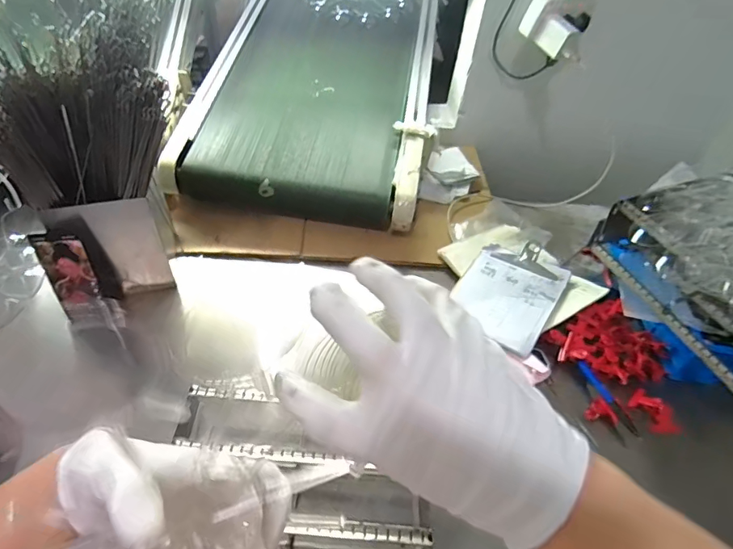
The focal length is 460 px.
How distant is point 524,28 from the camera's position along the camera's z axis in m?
0.881

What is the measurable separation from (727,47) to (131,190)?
59.59 inches

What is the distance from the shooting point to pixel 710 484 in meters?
0.762

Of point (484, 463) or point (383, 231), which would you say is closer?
point (484, 463)

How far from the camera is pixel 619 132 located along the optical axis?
1.518 m

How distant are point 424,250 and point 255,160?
36.8 centimetres

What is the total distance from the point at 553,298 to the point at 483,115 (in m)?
0.536

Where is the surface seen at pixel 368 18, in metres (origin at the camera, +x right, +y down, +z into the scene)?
(0.003, -0.664, 1.190)

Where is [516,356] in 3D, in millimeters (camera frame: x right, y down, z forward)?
(217, 121, 698)

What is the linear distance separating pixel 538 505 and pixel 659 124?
1.553 metres

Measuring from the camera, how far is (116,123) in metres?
0.553

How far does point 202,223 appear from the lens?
866 millimetres

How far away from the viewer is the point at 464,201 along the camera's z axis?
0.979m

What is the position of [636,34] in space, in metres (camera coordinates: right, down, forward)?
(0.786, -0.708, 1.429)

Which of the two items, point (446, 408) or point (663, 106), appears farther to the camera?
point (663, 106)

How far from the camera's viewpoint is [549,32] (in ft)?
2.795

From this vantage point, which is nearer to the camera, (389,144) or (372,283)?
(372,283)

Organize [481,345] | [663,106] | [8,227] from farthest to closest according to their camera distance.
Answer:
[663,106] > [8,227] > [481,345]

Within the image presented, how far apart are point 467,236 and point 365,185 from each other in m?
0.227

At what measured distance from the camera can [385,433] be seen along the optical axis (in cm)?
20.9

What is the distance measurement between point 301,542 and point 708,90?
59.75 inches

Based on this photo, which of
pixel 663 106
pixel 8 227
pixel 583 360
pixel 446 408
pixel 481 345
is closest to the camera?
pixel 446 408

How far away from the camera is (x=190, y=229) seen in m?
0.848
